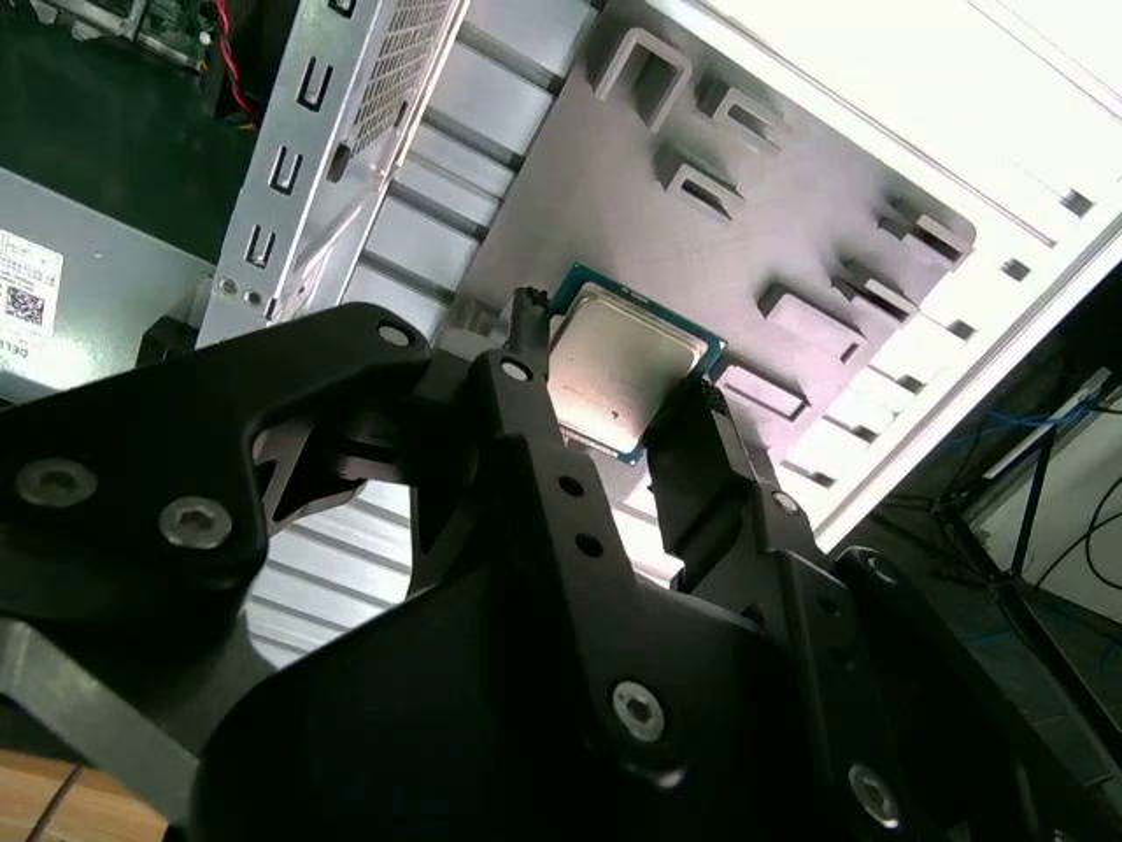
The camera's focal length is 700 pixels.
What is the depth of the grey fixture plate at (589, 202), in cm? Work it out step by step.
Real size ≈ 21.3 cm
Edges: (529, 155), (884, 340)
Size in the image = √((884 - 529)² + (340 - 155)²) = 400 px
Distance = focal length · real size / size in the image = 700 · 21.3 / 400 = 37.3 cm
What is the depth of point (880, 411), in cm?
41.5
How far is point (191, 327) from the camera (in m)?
0.21
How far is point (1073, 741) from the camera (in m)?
2.09
